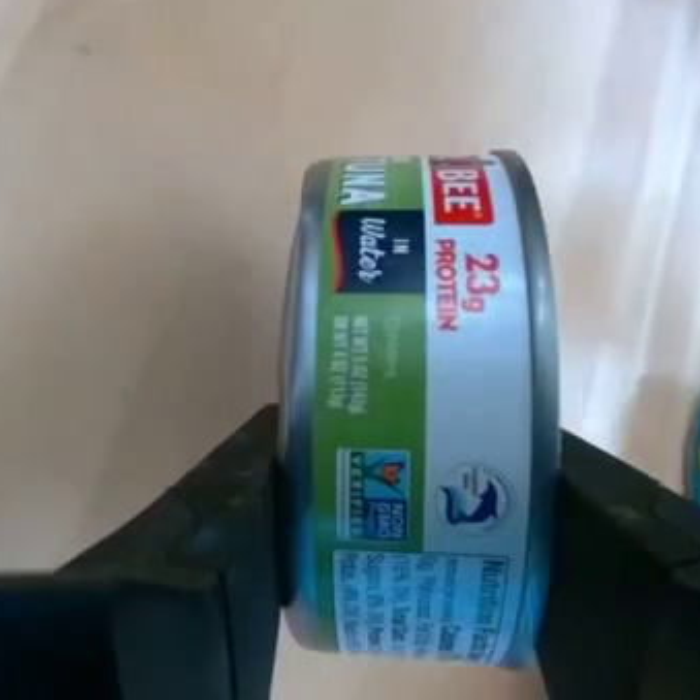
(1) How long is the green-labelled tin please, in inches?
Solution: ~2.7 inches
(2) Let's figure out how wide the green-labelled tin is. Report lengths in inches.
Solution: ~1.3 inches
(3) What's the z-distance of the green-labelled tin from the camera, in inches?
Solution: ~3.1 inches
